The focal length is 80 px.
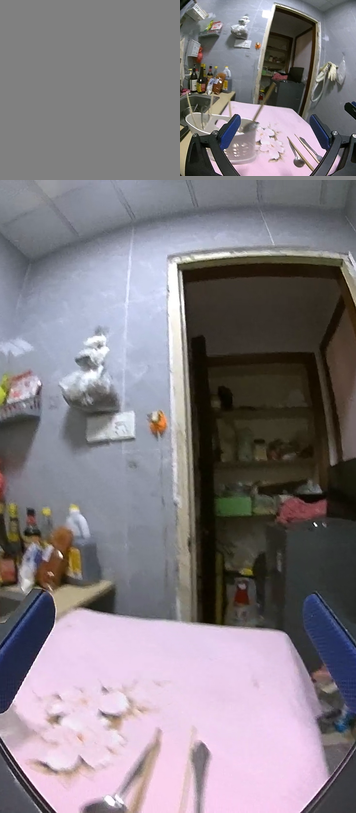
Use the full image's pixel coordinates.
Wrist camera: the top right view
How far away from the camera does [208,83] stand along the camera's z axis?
24.04 inches

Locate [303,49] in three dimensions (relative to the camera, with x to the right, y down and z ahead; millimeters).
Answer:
(736, -822, 1513)

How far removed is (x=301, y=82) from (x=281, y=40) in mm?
1406

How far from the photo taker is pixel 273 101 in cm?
146.5

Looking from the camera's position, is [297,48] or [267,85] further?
[267,85]

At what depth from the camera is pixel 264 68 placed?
6.703ft

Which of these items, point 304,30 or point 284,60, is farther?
point 284,60

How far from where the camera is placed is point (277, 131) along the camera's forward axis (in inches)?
12.90

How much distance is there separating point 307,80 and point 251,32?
3.160 ft

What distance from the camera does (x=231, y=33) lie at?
0.691 meters

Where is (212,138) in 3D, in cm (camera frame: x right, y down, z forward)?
(-5.4, 4.6, 5.5)

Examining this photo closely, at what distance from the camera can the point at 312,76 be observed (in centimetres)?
99.4

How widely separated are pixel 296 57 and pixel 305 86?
85.9 cm

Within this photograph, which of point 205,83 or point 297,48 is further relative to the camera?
point 297,48

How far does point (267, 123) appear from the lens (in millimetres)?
386

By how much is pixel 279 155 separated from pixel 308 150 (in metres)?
0.115

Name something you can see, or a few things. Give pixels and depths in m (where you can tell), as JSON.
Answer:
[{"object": "white perforated utensil holder", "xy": [241, 147], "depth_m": 0.139}, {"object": "steel sink", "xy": [199, 100]}, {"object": "pink cloth", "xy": [282, 114], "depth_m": 0.487}, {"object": "open doorway", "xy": [287, 60], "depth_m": 2.102}, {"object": "wooden chopstick", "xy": [298, 152], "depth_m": 0.210}, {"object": "long-handled ladle", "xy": [256, 114]}]

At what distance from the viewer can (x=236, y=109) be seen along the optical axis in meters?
0.466
